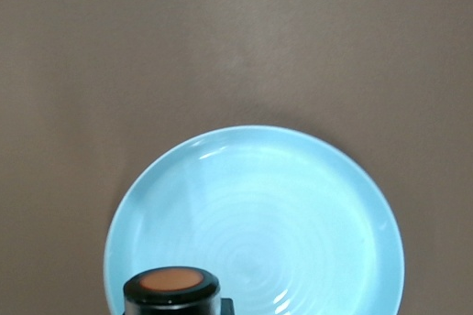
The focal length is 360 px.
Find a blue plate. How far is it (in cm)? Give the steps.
Position in the image: (266, 208)
Endpoints: (119, 206), (403, 269)
Size in pixels = √((403 - 119)² + (269 - 206)²) = 291 px
Actual size ≈ 17.8 cm
Depth = focal length × actual size / size in pixels = 360 × 17.8 / 291 = 22.0 cm
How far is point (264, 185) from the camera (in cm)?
22.8
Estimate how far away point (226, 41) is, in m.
0.221
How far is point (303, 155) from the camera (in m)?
0.218
